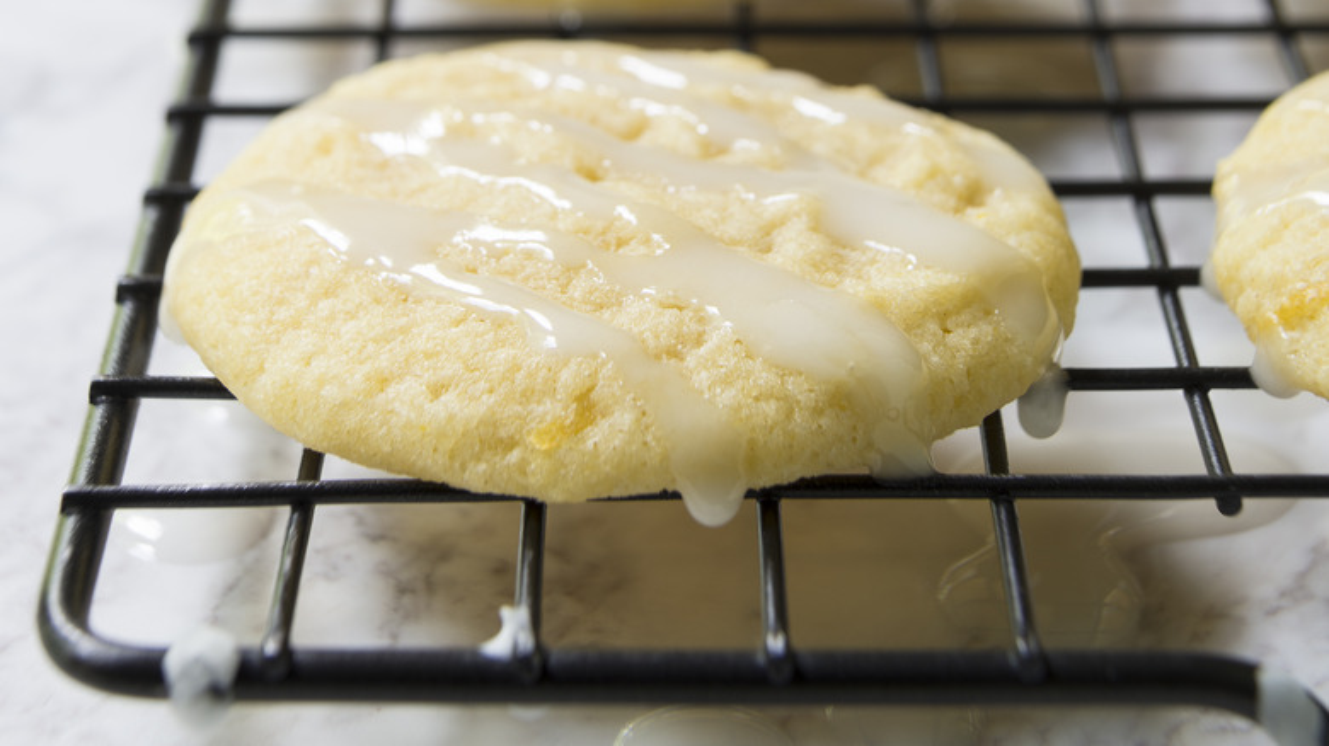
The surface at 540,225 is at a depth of 7 in.
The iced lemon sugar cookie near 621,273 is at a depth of 6 in.
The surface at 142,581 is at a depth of 7 in.
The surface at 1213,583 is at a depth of 7 in.
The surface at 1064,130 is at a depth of 9 in.
